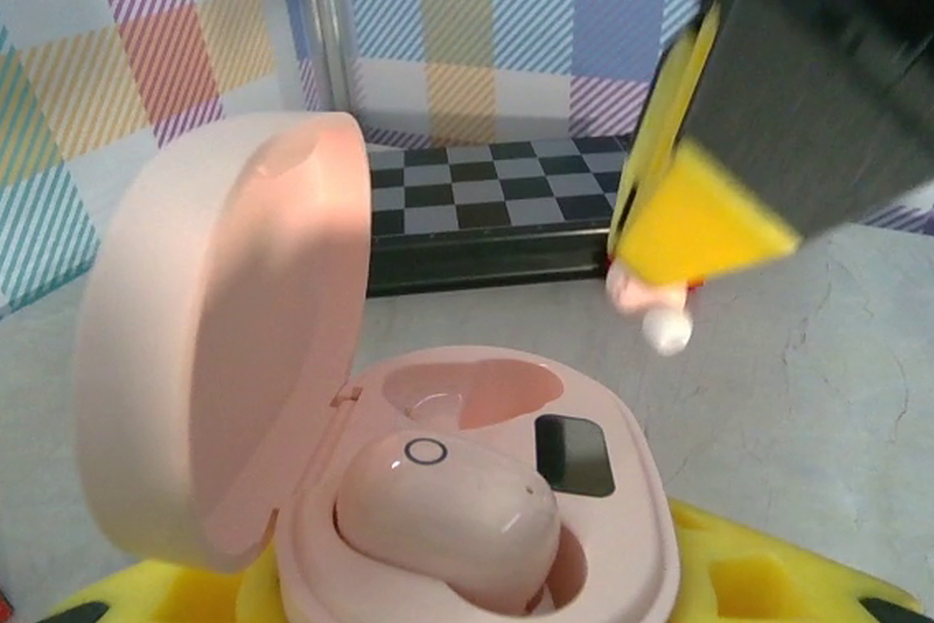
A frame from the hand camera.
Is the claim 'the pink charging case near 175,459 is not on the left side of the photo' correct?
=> no
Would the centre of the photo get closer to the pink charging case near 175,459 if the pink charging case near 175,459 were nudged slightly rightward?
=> yes
